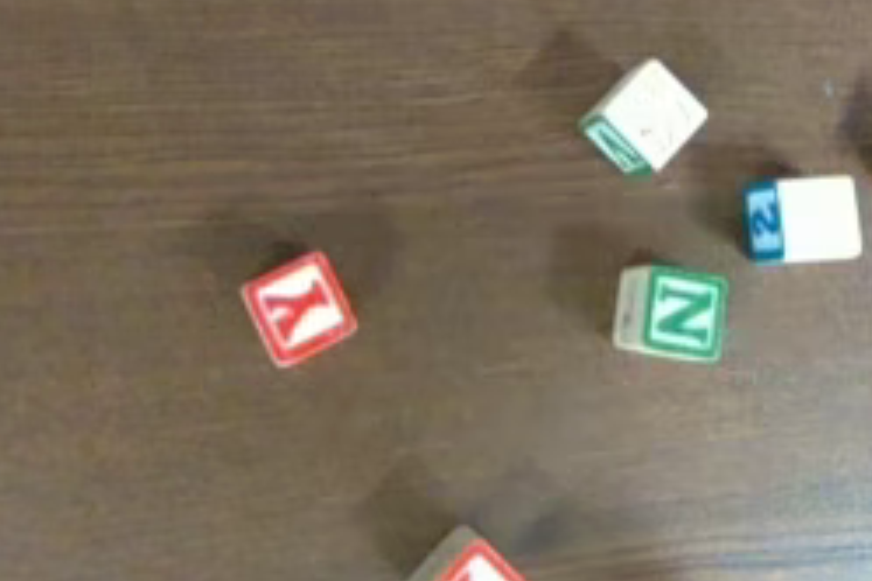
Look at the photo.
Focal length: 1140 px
I'm curious how wide the red-marked cube at <299, 306> is. Give it in meters. Digits only.
Answer:
0.031
What depth does the camera see the red-marked cube at <299, 306> at? Give it in meters. Digits only.
Answer:
0.381
